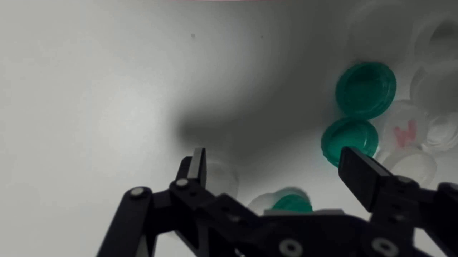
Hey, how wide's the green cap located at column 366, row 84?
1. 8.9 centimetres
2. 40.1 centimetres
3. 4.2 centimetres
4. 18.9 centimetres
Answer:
3. 4.2 centimetres
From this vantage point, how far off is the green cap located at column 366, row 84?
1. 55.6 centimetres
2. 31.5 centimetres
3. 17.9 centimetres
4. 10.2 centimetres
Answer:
3. 17.9 centimetres
